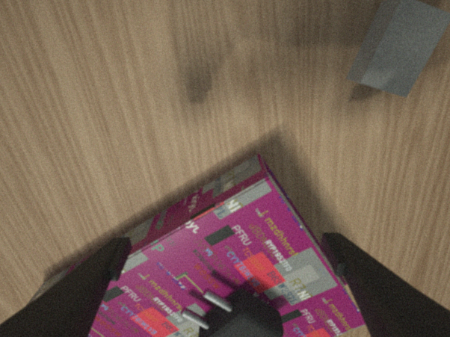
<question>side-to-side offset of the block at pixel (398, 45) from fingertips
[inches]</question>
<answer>Something like 2.9 in right.</answer>
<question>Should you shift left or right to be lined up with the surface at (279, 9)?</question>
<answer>From what I can see, right.</answer>
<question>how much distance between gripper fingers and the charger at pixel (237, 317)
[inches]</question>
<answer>Estimated at 2.5 in.</answer>
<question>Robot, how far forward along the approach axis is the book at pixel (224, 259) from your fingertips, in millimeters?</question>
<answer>The book at pixel (224, 259) is 28 mm ahead.</answer>
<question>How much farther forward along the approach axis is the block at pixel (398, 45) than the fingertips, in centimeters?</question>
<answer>Roughly 4.7 cm.</answer>
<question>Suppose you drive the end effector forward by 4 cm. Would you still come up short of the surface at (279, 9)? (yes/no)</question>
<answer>Yes.</answer>
